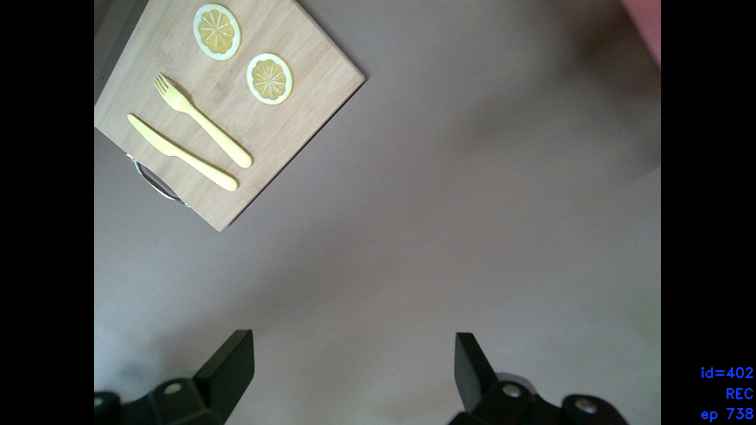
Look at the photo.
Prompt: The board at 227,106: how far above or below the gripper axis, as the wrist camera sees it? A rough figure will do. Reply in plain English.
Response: You need 17 cm up.

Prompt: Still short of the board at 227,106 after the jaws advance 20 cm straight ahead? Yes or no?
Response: Yes.

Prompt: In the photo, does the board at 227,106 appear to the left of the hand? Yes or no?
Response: Yes.

